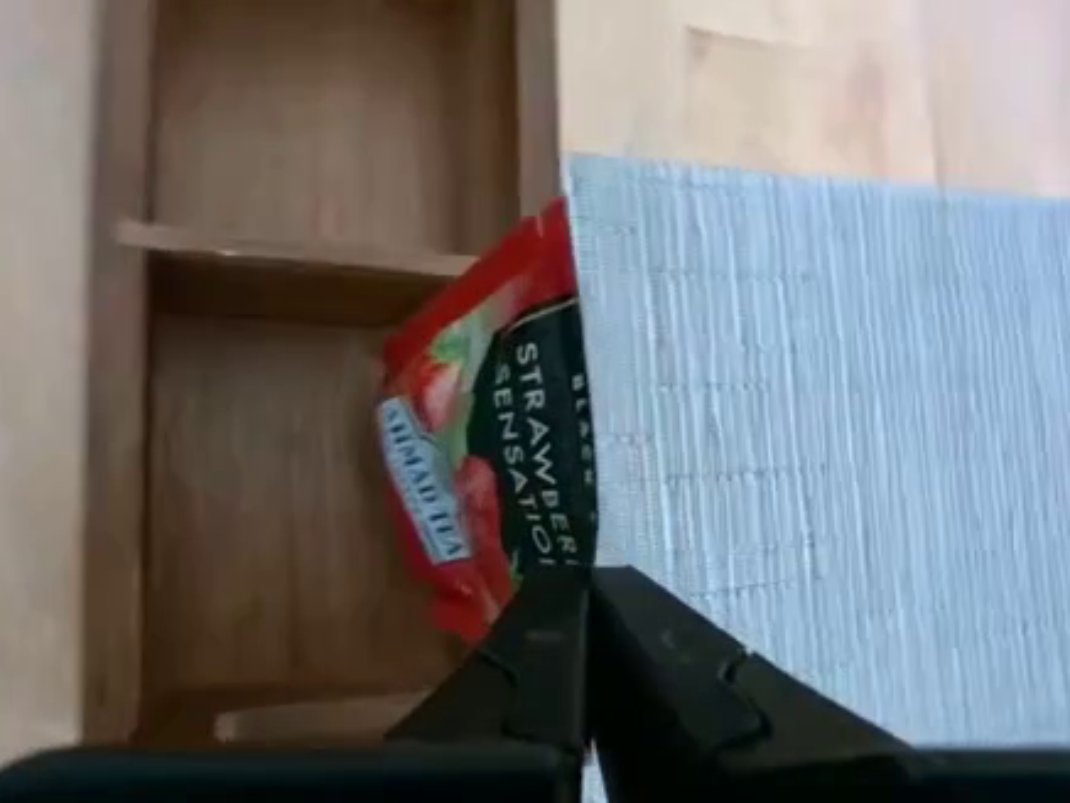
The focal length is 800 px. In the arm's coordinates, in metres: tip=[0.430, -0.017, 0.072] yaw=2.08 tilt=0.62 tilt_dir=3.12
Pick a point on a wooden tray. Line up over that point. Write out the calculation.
Wooden tray: at (317, 124)
Going straight down, the gripper lands at: (498, 581)
Gap right in the picture ≈ -0.032 m
Gap up in the picture ≈ 0.103 m
Picture right, in the arm's axes = (cos(yaw), sin(yaw)) = (cos(2.08), sin(2.08)) = (-0.487, 0.873)
Picture up, in the arm's axes = (-sin(yaw), cos(yaw)) = (-0.873, -0.487)
Move = gap right * picture right + gap up * picture up = -0.032 * (-0.487, 0.873) + 0.103 * (-0.873, -0.487) = (-0.074, -0.078) m
Target = tip + move = (0.430, -0.017) + (-0.074, -0.078) = (0.356, -0.095) m
Length of the move = sqrt((-0.074)^2 + (-0.078)^2) = 0.108 m
Lined up before the move (within 0.02 m)? 0.108 >= 0.02, so no
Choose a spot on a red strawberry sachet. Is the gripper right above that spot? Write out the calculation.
Red strawberry sachet: at (482, 413)
Going straight down, the gripper lands at: (498, 581)
Gap right in the picture ≈ -0.005 m
Gap up in the picture ≈ 0.028 m
Picture right, in the arm's axes = (cos(yaw), sin(yaw)) = (cos(2.08), sin(2.08)) = (-0.487, 0.873)
Picture up, in the arm's axes = (-sin(yaw), cos(yaw)) = (-0.873, -0.487)
Move = gap right * picture right + gap up * picture up = -0.005 * (-0.487, 0.873) + 0.028 * (-0.873, -0.487) = (-0.022, -0.018) m
Target = tip + move = (0.430, -0.017) + (-0.022, -0.018) = (0.408, -0.035) m
Length of the move = sqrt((-0.022)^2 + (-0.018)^2) = 0.028 m
Lined up (within 0.02 m)? 0.028 >= 0.02, so no
